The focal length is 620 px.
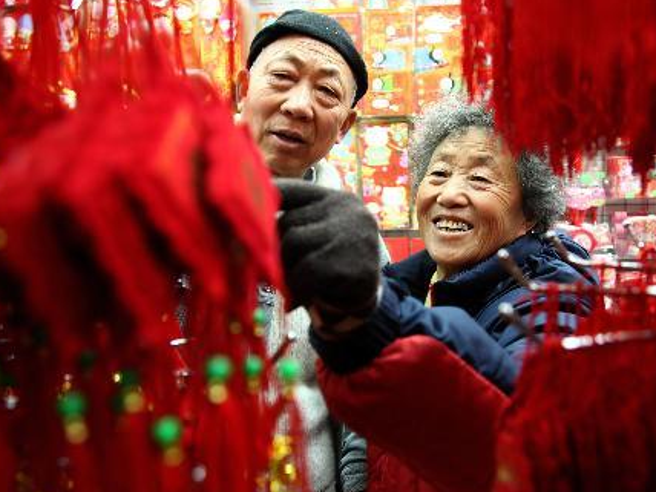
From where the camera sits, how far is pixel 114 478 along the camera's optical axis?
37 cm

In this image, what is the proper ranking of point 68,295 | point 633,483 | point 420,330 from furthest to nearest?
point 420,330 → point 633,483 → point 68,295

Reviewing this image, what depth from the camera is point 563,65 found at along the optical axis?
0.54 m

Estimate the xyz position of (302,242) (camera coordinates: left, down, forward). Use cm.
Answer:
(2, 0, 49)

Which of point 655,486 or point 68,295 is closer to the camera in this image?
point 68,295

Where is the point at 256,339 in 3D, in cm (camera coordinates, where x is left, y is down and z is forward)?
(5, 6, 43)

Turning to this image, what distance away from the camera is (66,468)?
410 mm

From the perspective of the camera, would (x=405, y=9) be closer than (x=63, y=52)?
No

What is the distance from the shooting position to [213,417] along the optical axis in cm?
40

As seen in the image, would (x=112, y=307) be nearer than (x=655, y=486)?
Yes

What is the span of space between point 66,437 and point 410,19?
1.72m

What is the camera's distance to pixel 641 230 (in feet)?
5.33

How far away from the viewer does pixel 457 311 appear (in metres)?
0.71

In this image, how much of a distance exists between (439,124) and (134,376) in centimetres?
90

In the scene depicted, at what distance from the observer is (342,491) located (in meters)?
1.16

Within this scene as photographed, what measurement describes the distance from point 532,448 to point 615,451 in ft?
0.25

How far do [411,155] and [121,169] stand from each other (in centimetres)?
104

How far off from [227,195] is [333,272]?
200 millimetres

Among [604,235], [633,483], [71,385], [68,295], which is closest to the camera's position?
[68,295]

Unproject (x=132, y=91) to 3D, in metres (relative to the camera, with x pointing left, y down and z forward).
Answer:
(0.16, -0.13, 0.51)

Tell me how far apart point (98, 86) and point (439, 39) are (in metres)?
1.66

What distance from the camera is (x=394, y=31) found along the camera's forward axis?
1.85 meters

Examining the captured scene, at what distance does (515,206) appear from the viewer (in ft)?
3.55
